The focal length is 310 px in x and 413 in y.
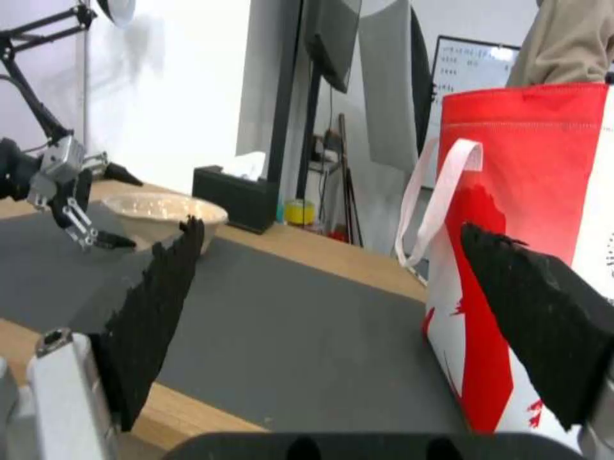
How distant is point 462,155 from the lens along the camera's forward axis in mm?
303

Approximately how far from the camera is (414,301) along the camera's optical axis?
629 mm

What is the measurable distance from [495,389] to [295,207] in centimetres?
87.8

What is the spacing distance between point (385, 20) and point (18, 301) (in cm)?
170.7

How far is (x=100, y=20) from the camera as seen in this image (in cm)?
93.5

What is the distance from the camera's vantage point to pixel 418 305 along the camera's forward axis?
620mm

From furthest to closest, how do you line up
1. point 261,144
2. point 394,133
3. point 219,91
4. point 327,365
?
point 394,133 > point 261,144 > point 219,91 > point 327,365

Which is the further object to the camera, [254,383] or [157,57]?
[157,57]

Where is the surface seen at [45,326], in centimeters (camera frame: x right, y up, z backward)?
(-30.5, -8.3, -35.9)

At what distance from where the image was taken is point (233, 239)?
0.706 metres

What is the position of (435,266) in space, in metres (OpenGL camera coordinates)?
(0.165, -0.033, -0.394)

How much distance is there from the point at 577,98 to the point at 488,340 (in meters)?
0.176

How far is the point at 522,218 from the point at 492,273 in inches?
8.82

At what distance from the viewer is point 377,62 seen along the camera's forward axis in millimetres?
1758

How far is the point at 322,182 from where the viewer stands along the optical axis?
1.997m

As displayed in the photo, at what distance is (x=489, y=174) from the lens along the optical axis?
301 millimetres

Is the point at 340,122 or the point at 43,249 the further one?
the point at 340,122

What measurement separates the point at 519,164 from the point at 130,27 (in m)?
1.052

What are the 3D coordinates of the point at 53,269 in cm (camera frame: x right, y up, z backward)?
(-37.4, -4.2, -45.2)

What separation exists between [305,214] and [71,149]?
0.782 metres

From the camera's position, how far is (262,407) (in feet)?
1.072

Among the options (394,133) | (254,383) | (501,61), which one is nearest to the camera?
(254,383)

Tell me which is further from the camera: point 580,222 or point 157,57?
point 157,57
